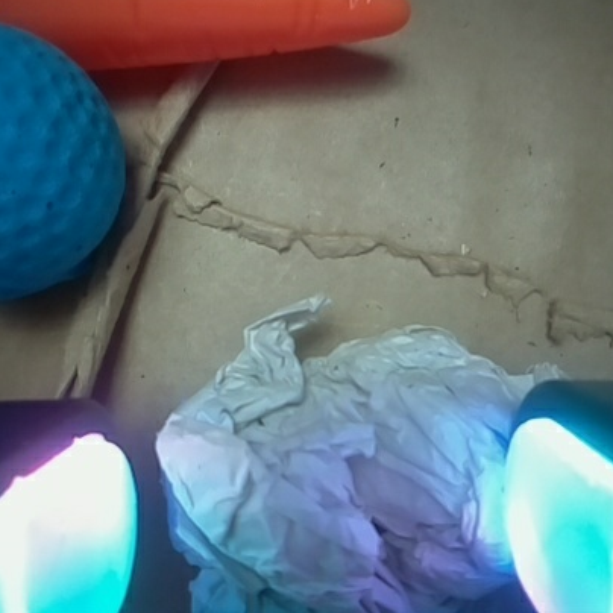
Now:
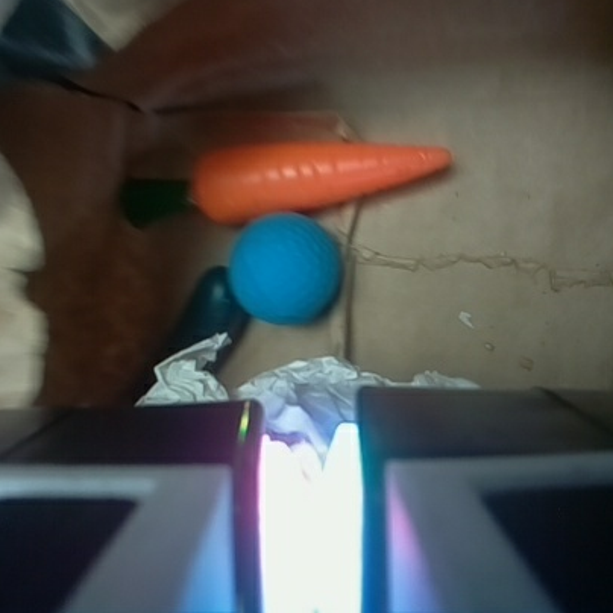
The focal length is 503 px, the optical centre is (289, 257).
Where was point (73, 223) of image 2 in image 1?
out of view
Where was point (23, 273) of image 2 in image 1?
out of view
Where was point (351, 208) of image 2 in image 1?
[183, 96]
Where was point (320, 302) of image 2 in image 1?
[30, 247]
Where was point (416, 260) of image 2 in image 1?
[292, 231]
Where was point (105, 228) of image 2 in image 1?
out of view
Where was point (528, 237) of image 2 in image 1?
[519, 228]
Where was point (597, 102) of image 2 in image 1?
out of view
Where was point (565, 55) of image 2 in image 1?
out of view
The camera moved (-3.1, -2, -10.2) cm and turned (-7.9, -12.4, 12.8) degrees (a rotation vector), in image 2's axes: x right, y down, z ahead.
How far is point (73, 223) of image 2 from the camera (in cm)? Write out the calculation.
Match in image 1: out of view, so can't triangulate
Estimated depth ≈ 18.2 cm
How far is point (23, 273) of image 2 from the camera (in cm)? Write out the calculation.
Match in image 1: out of view, so can't triangulate
Estimated depth ≈ 11.6 cm
